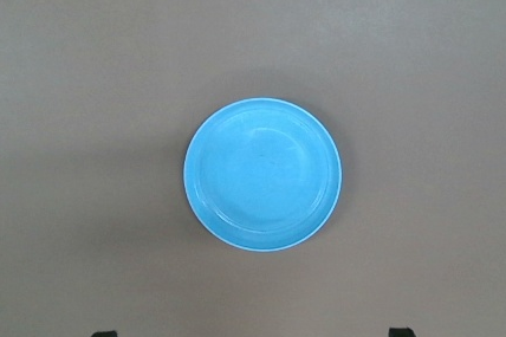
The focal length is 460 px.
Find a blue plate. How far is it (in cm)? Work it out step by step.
Position in the image: (261, 163)
Opposite edges: (185, 175), (341, 175)
Span in the image = 341 - 185 = 156 px
True span ≈ 19.7 cm
Distance from the camera = focal length * true span / span in the image = 460 * 19.7 / 156 = 58.1 cm
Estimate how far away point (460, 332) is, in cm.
64.7
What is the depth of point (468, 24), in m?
0.558
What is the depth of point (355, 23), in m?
0.559
